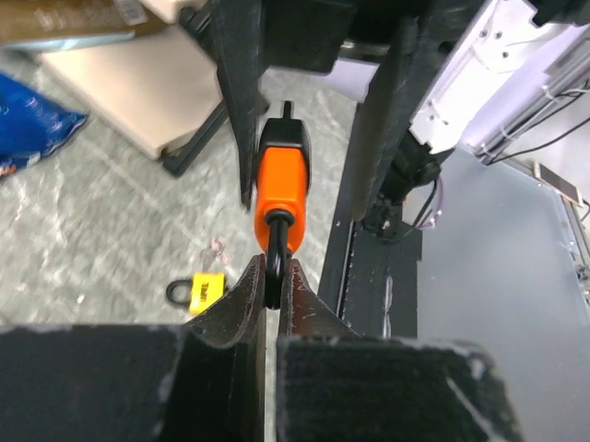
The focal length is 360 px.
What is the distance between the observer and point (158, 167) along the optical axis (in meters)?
0.50

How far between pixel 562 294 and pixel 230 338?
809mm

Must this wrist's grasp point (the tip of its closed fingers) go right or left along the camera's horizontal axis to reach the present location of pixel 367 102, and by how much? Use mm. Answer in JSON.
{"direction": "right", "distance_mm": 42}

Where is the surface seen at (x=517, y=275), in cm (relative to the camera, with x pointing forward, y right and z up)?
(65.8, 41.2, -9.7)

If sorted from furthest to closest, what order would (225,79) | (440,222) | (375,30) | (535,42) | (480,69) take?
(440,222) → (480,69) → (535,42) → (375,30) → (225,79)

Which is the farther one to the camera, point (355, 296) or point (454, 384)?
point (355, 296)

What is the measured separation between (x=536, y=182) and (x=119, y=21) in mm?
952

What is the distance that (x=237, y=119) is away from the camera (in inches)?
5.60

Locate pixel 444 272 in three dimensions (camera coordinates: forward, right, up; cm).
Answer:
(59.1, 24.8, -8.0)

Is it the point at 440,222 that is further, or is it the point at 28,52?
the point at 440,222

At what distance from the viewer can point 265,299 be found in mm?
98

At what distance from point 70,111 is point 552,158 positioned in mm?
1066

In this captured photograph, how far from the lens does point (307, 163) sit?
146 millimetres

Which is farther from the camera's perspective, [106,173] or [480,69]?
[106,173]

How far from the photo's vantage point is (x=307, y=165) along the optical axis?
5.77 inches

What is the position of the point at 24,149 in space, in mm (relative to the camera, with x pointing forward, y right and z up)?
(417, -315, 86)

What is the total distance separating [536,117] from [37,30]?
89.3cm

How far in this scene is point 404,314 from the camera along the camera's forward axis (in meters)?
0.51

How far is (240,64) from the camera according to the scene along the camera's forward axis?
13.2cm

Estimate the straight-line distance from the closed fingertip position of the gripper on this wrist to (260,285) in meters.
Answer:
0.04

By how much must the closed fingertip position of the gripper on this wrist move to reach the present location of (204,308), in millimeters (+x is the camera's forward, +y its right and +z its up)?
(245, -92, -75)

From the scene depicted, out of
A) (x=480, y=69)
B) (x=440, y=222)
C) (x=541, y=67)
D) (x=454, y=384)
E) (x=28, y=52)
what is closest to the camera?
(x=454, y=384)

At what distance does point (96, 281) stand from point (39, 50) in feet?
1.15

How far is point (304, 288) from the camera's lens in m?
0.11

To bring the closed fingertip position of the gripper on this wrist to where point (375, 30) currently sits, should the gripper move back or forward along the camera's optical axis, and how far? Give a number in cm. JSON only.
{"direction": "forward", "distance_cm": 2.5}

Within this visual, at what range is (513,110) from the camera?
77.3cm

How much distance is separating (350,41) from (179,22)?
228 millimetres
